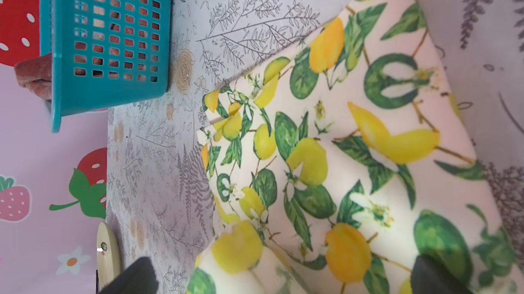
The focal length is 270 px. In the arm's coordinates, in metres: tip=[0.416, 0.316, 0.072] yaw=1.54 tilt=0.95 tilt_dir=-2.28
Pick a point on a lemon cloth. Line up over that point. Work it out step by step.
Lemon cloth: pixel (348, 182)
Spot straight below the gripper: (338, 246)
Offset right in the picture ≈ 0.007 m
Offset up in the picture ≈ 0.027 m
Picture right, in the arm's axes = (cos(yaw), sin(yaw)) = (cos(1.54), sin(1.54)) = (0.031, 1.000)
Picture up, in the arm's axes = (-sin(yaw), cos(yaw)) = (-1.000, 0.031)
Move = offset right × picture right + offset up × picture up = 0.007 × (0.031, 1.000) + 0.027 × (-1.000, 0.031) = (-0.027, 0.008) m
New position = tip + move = (0.416, 0.316) + (-0.027, 0.008) = (0.389, 0.324) m
Distance to move = √((-0.027)² + 0.008²) = 0.028 m
Lined up already (within 0.02 m)? 0.028 ≥ 0.02, so no
